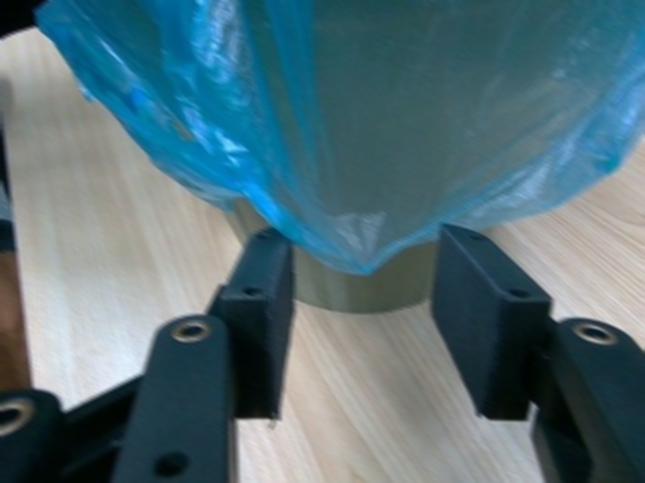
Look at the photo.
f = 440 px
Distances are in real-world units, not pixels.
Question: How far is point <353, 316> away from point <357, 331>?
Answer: 0.3 inches.

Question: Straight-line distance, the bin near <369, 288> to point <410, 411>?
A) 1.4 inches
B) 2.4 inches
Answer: B)

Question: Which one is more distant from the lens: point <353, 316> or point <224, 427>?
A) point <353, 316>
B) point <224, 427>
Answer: A)

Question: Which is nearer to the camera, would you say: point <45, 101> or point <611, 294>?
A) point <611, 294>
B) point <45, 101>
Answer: A)

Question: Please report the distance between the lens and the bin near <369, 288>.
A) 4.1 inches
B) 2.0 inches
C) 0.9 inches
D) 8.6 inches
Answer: D)

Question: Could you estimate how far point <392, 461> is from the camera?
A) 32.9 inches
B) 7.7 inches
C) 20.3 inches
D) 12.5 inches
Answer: B)

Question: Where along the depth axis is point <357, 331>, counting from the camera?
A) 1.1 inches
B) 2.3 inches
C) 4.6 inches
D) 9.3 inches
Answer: D)

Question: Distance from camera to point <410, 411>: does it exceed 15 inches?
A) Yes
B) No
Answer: B)

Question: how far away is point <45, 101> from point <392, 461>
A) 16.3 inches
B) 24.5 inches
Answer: A)

